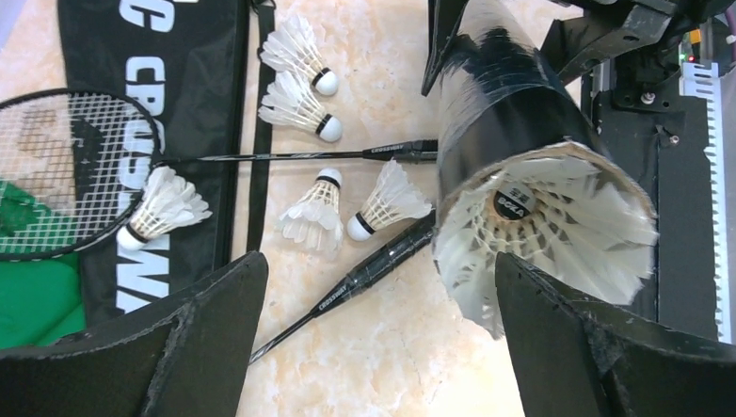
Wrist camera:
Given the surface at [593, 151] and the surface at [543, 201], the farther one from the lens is the surface at [543, 201].
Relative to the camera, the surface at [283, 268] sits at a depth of 16.3 inches.
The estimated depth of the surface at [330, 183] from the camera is 16.1 inches.
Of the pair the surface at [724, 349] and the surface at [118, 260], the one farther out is the surface at [118, 260].
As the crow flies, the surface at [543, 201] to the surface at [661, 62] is 16.8 inches.
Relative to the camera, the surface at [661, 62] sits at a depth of 17.3 inches.
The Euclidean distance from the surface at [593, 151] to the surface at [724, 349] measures 2.5 inches.
